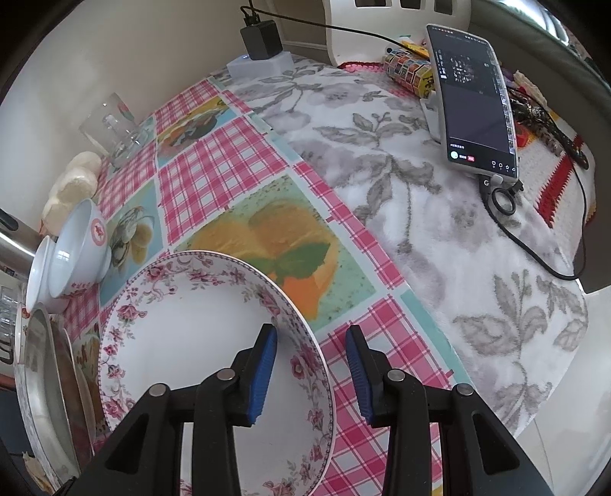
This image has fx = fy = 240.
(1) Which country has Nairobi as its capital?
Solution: Nairobi is the capital of Kenya.
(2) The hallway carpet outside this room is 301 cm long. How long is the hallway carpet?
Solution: The hallway carpet is 301 cm long.
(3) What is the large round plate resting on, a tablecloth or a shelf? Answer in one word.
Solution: Tablecloth
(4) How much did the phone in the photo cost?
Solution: I can't tell what the phone cost from a photo.
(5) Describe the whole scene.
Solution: A black two-fingered gripper reaches over a table covered with a pink checked, fruit-patterned cloth and a grey and white cloth with a leafy floral print. A large white plate with a pink floral border sits near the gripper, with bowls and other dishes at the left. A phone with a cable plugged into it stands upright toward the right.
(6) Point [196, 181] — depth?
Solution: around 19.8 cm
